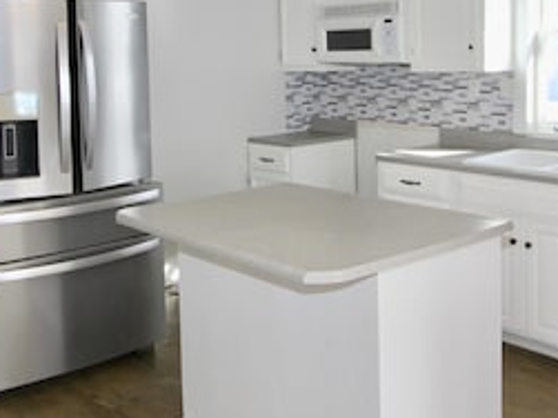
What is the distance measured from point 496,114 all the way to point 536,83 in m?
0.28

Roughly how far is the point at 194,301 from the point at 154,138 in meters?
1.95

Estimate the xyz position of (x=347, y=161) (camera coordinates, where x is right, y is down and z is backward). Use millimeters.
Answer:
(430, -306, -5156)

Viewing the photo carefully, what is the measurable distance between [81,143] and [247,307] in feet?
4.22

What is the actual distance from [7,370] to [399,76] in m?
2.75

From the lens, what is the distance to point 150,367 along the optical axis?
384 cm

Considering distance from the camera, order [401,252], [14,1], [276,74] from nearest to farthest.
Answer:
1. [401,252]
2. [14,1]
3. [276,74]

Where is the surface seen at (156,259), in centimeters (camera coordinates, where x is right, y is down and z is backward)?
(-59, 24, -396)

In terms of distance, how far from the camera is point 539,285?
3.72 metres

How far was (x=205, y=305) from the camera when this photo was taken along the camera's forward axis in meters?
2.99

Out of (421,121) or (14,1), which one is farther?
(421,121)

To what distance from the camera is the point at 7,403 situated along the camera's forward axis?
349 cm

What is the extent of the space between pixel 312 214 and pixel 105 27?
147 centimetres

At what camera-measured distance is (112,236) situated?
3774 millimetres

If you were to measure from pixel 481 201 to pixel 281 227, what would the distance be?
1.61 metres

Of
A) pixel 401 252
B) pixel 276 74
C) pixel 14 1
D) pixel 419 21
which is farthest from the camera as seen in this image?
pixel 276 74

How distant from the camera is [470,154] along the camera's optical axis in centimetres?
423

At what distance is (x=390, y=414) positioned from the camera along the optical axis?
237 cm

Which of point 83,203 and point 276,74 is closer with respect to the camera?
point 83,203

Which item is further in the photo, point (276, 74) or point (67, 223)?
point (276, 74)

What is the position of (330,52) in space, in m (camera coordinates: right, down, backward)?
(0.31, -0.95, -4.90)

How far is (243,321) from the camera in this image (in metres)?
2.82

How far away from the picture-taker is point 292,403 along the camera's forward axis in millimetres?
2664
